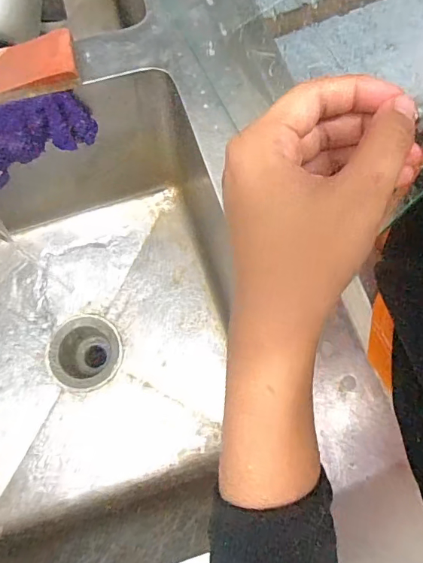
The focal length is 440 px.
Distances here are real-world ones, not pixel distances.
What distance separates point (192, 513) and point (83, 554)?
11.2cm

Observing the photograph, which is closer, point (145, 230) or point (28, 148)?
point (28, 148)

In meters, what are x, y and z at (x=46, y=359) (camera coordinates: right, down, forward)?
(-0.247, 0.114, 0.665)

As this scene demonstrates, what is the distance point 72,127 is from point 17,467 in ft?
1.53

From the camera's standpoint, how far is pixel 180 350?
2.242 feet

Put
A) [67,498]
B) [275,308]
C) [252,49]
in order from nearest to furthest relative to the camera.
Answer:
1. [275,308]
2. [252,49]
3. [67,498]

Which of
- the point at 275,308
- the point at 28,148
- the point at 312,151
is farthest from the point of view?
the point at 28,148

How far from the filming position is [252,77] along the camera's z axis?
0.44m

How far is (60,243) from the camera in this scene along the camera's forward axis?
27.28 inches

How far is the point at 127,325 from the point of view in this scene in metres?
0.69

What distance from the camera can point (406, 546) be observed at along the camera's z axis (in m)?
0.39

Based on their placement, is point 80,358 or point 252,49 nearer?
point 252,49

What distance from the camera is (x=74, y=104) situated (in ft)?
1.55

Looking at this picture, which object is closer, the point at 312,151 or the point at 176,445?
the point at 312,151

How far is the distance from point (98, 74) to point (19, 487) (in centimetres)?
54.8

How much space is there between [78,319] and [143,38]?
0.41 meters

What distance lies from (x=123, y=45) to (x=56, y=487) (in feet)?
1.90

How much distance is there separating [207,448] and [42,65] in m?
0.52

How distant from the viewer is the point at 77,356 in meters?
0.74

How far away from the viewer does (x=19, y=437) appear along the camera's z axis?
642mm

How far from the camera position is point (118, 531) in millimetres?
496

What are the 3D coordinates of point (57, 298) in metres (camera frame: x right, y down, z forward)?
(-0.239, 0.023, 0.684)

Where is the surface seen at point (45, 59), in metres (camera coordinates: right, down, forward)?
(-0.167, -0.223, 0.422)
